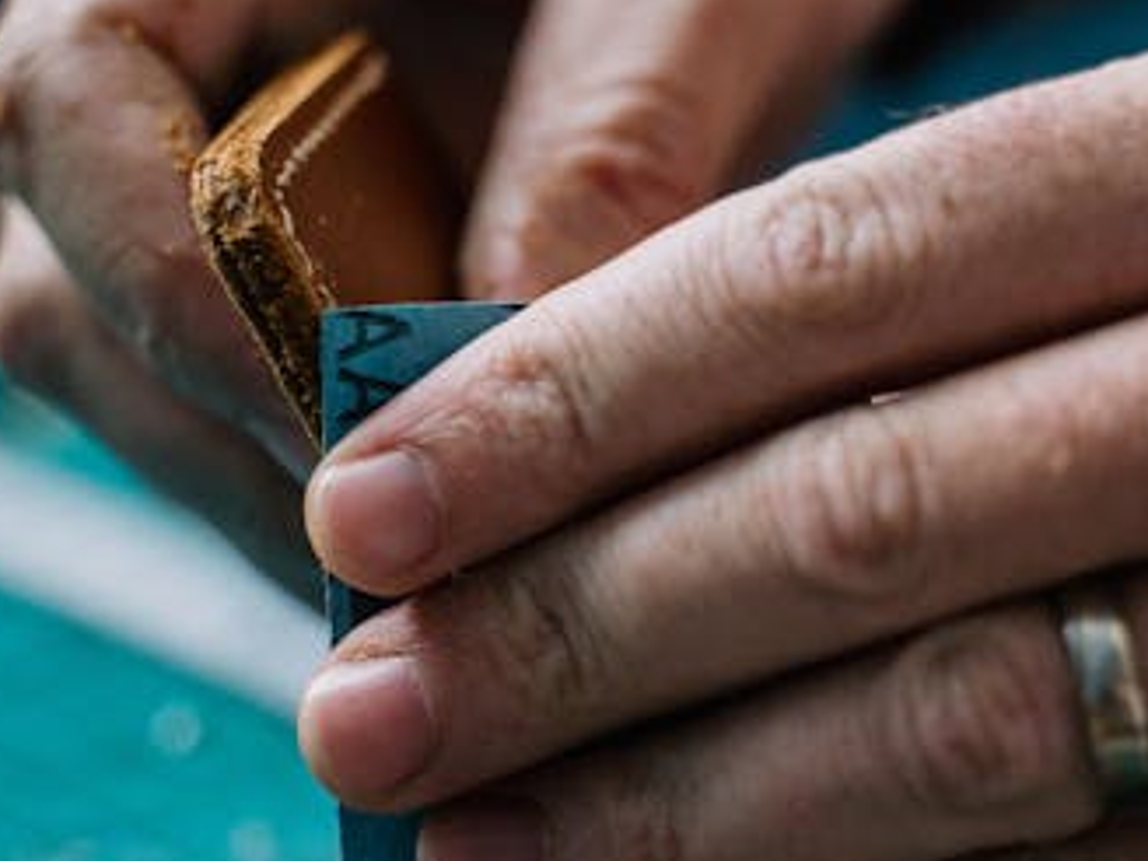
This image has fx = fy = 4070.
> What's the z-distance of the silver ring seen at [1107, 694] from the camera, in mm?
I'd estimate 354 mm.
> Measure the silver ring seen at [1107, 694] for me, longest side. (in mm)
Around 20 mm, longest side.
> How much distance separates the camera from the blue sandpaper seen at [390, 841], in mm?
Its depth is about 386 mm.
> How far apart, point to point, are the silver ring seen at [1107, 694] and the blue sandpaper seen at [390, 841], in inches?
Estimated: 2.9 in.
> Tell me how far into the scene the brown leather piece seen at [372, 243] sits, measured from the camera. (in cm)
40.6 cm from the camera.
